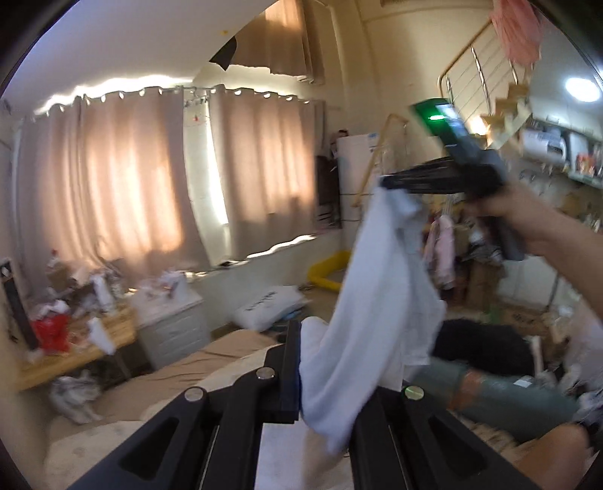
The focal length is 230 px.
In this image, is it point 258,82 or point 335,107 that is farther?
point 335,107

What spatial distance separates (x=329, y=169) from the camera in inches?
104.32

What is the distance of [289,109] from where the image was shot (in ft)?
6.75

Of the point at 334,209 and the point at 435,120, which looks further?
the point at 334,209

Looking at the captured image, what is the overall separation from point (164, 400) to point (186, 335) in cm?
65.4

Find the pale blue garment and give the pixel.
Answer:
(381, 298)

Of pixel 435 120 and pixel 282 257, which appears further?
pixel 282 257

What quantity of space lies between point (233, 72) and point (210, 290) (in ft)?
6.47

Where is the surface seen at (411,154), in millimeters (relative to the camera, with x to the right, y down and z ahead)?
(1281, -1271, 2343)

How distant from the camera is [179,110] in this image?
1.32 metres

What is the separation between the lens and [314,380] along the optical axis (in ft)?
0.25

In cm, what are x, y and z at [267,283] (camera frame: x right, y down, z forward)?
(-34.1, 20.9, 220.1)

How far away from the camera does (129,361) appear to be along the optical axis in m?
1.06

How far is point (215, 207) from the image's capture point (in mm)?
1766

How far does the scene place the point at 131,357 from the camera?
107.5 cm

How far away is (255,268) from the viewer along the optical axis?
6.820 feet

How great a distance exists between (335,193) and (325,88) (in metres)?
1.43

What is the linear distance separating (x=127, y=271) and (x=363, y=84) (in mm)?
3337
